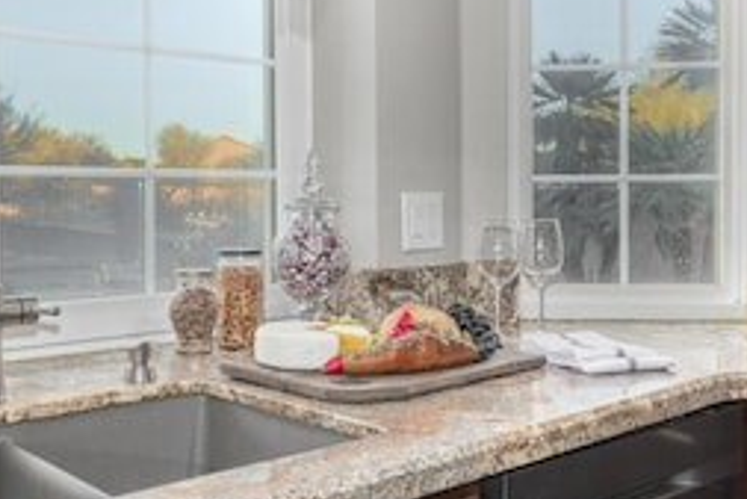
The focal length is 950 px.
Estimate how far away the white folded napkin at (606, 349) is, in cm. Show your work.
Edges: (519, 339), (674, 366)
Actual size: about 26.4 cm
Size in pixels = sqrt((674 - 519)^2 + (366 - 339)^2) = 157 px
Depth = focal length * actual size / size in pixels = 950 * 26.4 / 157 = 159.7 cm
